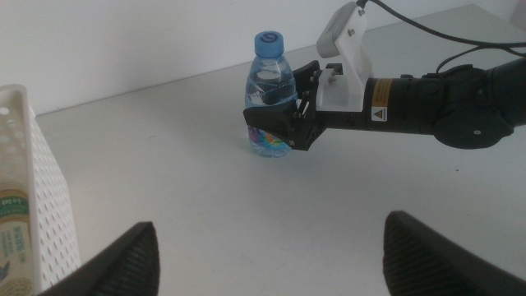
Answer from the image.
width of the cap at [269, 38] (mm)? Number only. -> 30
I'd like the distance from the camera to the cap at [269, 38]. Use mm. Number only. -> 398
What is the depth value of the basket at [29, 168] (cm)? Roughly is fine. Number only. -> 31
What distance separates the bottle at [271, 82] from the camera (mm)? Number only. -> 417
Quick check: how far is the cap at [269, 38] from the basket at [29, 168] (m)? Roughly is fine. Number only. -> 0.26
